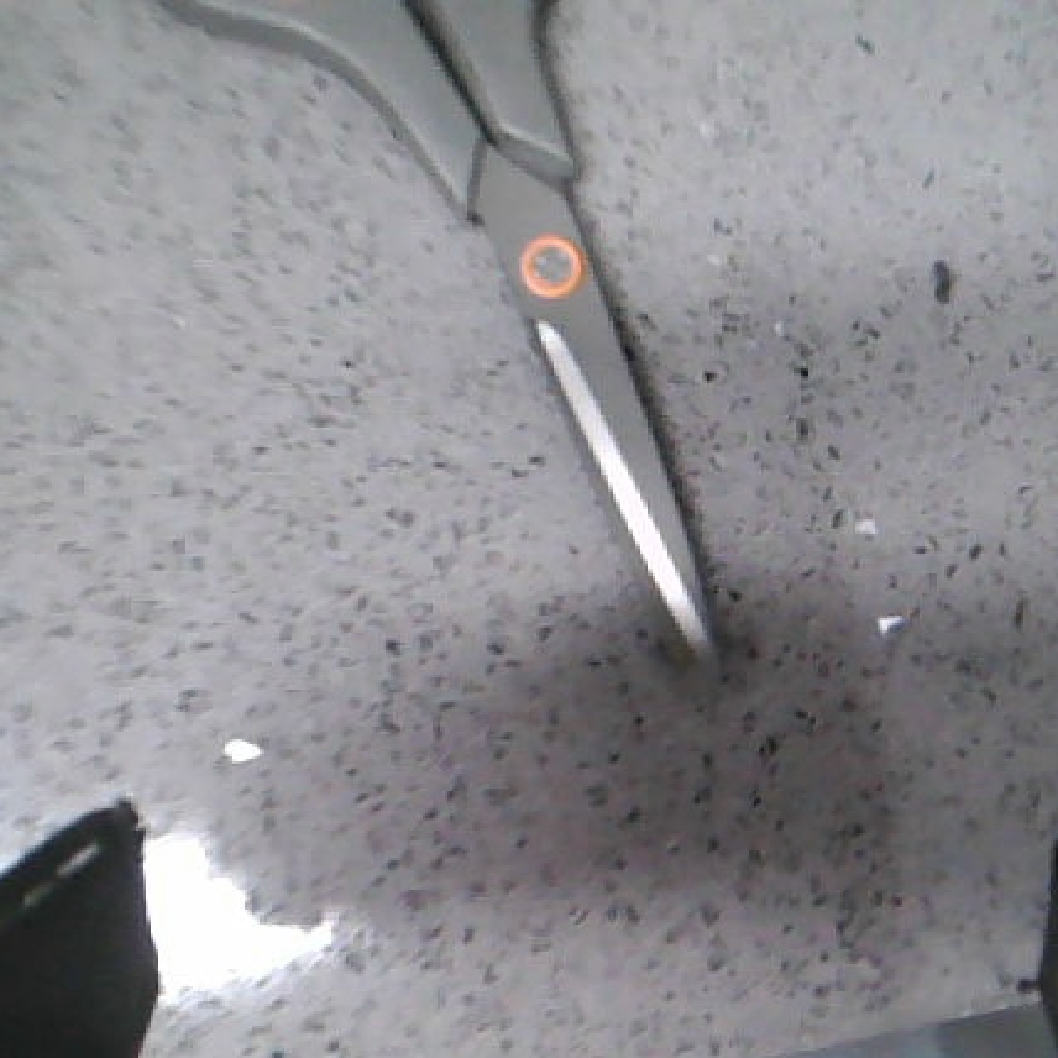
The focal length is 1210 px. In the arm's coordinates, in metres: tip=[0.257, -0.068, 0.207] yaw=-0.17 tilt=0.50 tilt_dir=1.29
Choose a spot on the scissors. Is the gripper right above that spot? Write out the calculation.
Scissors: pixel (562, 325)
Where the gripper would land: (589, 826)
Offset right in the image ≈ -0.003 m
Offset up in the image ≈ 0.086 m
Image right, in the arm's axes = (cos(yaw), sin(yaw)) = (cos(-0.17), sin(-0.17)) = (0.986, -0.169)
Image up, in the arm's axes = (-sin(yaw), cos(yaw)) = (0.169, 0.986)
Move = offset right × image right + offset up × image up = -0.003 × (0.986, -0.169) + 0.086 × (0.169, 0.986) = (0.012, 0.085) m
Goal = tip + move = (0.257, -0.068) + (0.012, 0.085) = (0.269, 0.017) m
Distance to move = √(0.012² + 0.085²) = 0.086 m
Lined up (within 0.02 m)? 0.086 ≥ 0.02, so no
